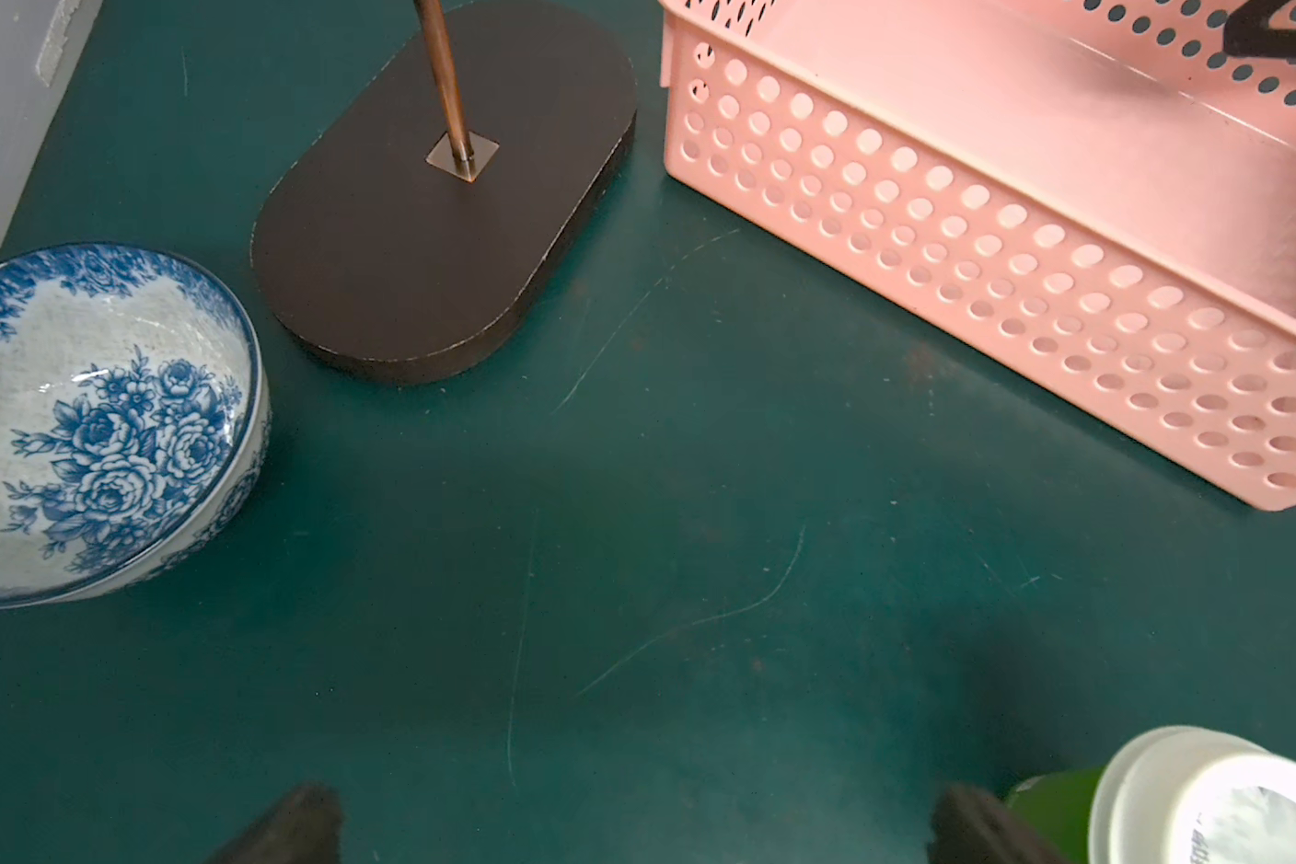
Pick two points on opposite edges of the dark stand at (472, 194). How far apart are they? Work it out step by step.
Real size ≈ 12.3 cm
Opposite edges: (322, 135), (576, 235)
Size in pixels = √((576 − 322)² + (235 − 135)²) = 273 px
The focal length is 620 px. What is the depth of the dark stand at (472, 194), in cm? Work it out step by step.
Distance = focal length × real size / size in pixels = 620 × 12.3 / 273 = 27.9 cm
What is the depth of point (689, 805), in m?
0.208
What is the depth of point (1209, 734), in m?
0.161
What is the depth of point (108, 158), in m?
0.289
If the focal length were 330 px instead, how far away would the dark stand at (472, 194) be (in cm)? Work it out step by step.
Distance = focal length × real size / size in pixels = 330 × 12.3 / 273 = 14.9 cm
